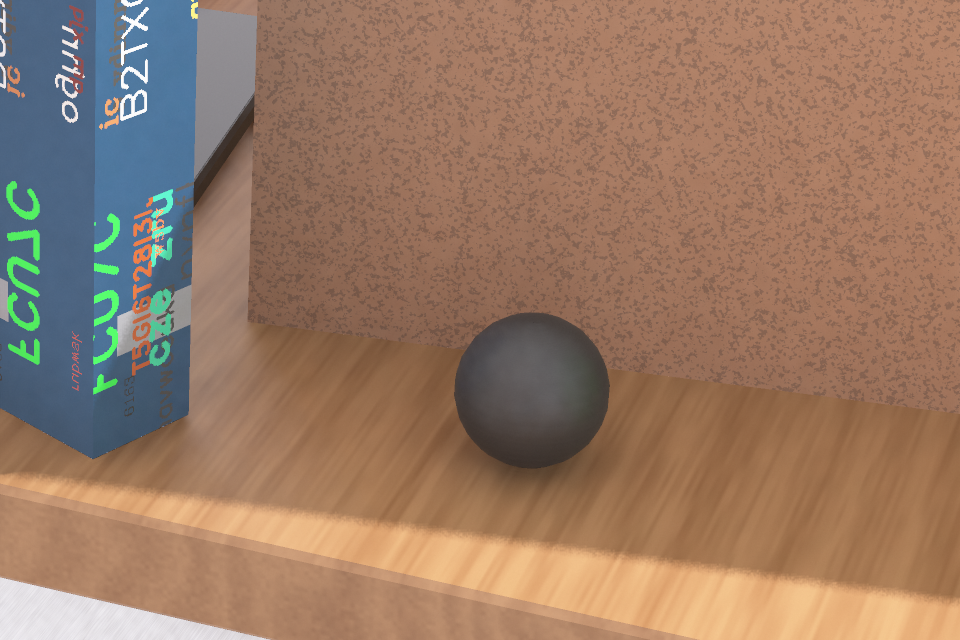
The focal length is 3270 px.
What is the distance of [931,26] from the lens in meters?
0.893

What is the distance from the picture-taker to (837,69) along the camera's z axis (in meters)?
0.903

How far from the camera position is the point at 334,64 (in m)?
0.926

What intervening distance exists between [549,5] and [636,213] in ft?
0.221

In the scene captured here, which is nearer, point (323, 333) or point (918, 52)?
point (918, 52)

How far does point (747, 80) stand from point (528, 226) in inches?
3.11

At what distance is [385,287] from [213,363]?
2.18 inches

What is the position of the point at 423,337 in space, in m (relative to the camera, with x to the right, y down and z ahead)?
(-0.017, 0.005, 0.962)

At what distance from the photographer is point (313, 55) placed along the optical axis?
0.926 m

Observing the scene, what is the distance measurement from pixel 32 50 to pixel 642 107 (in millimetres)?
175

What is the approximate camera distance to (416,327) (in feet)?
3.154

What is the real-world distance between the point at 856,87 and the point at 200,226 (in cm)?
22.8

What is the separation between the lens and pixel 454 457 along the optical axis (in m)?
0.907

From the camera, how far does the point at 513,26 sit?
0.912m

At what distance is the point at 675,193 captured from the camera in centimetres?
92.8

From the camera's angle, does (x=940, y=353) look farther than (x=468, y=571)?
Yes

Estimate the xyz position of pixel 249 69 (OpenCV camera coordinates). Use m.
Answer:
(-0.078, -0.085, 1.112)

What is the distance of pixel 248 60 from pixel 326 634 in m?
0.308

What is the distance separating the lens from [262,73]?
3.055 feet

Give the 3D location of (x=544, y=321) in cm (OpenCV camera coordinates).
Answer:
(1.8, 0.0, 89.0)
